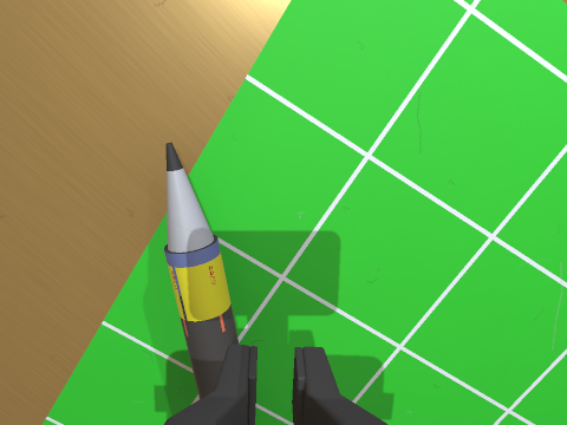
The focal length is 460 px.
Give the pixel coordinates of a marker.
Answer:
(197,279)

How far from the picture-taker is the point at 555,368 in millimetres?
173

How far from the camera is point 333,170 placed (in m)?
0.15

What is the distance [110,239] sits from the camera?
160 millimetres

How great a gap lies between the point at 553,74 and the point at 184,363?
0.16 m

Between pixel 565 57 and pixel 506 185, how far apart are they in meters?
0.04

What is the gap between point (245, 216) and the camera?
157 millimetres

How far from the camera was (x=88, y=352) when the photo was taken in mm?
173

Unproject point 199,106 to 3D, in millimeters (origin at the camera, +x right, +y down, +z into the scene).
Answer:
(-27, -34, 146)

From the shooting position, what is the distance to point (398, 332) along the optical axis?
16.9cm

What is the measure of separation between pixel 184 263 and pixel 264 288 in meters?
0.03

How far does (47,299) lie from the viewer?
167 millimetres

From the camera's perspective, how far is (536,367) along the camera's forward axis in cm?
17.3

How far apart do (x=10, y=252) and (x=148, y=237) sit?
2.00 inches

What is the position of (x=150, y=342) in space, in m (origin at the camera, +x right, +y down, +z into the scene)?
(-0.050, 0.049, 0.172)
